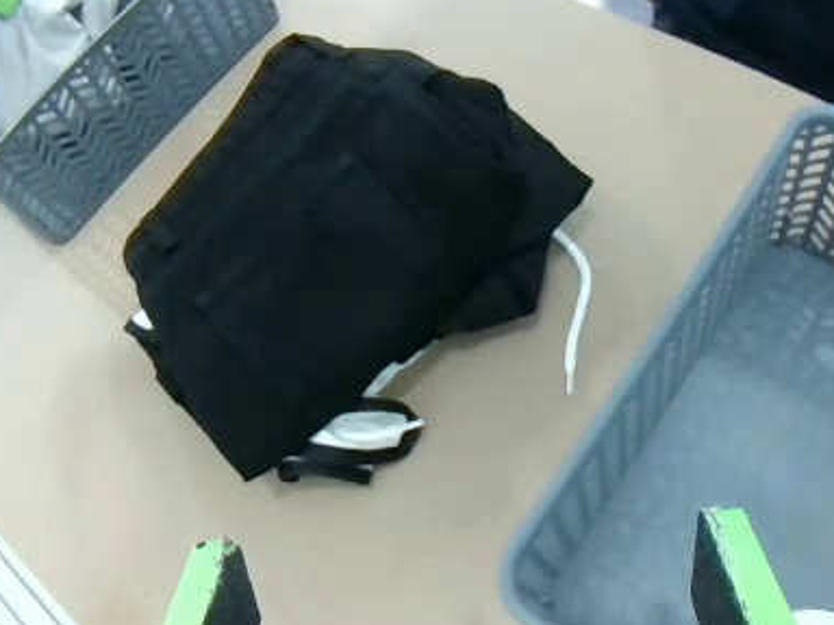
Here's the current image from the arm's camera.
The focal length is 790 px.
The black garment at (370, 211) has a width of 259 mm.
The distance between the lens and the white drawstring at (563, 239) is 511 mm.
